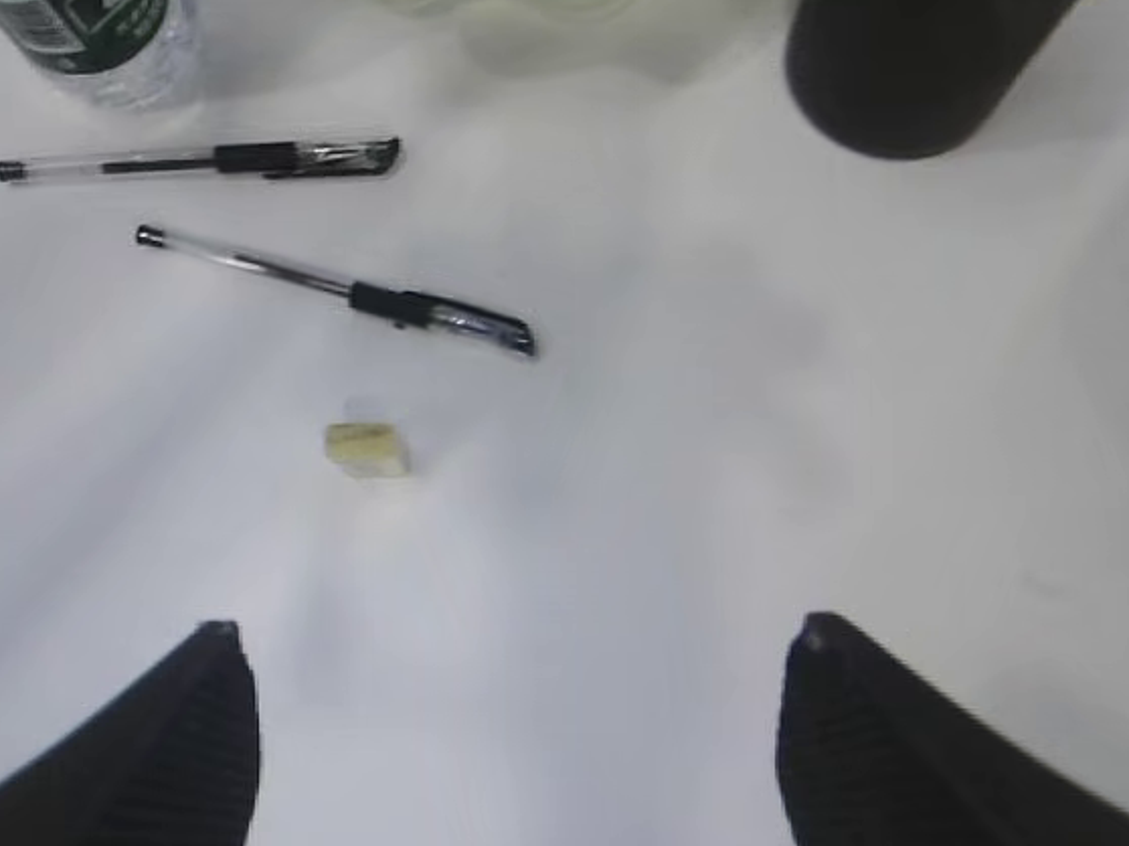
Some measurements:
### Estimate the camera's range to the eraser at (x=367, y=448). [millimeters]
around 319 mm

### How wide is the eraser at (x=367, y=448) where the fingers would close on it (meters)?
around 0.026 m

